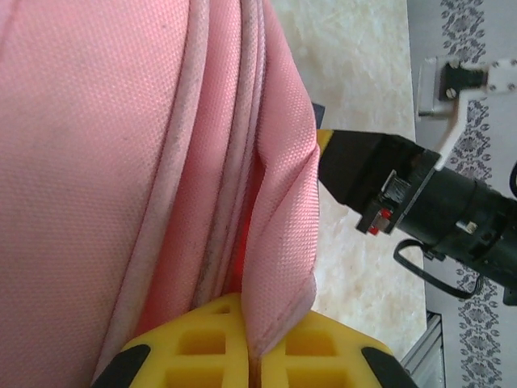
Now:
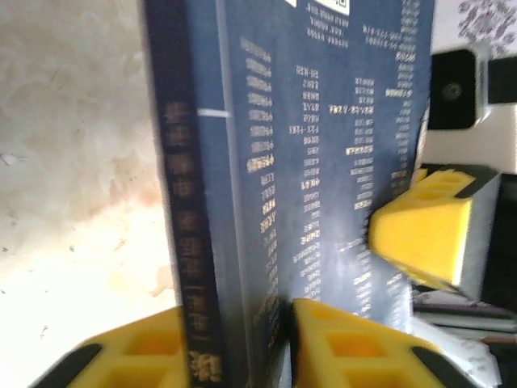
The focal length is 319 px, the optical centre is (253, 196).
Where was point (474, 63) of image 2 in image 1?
out of view
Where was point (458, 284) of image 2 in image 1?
out of view
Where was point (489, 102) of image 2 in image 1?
out of view
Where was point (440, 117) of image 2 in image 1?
out of view
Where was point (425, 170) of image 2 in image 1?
out of view
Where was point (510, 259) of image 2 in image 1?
out of view
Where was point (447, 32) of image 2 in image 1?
out of view
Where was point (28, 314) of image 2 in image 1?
out of view
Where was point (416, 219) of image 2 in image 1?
out of view
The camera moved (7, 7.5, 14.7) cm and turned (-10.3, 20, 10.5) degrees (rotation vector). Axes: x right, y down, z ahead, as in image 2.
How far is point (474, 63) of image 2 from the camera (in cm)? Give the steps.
In image 1: out of view, so can't triangulate
Depth ≈ 15.7 cm
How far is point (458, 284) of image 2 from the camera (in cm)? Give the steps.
In image 1: out of view, so can't triangulate
Depth ≈ 12.3 cm
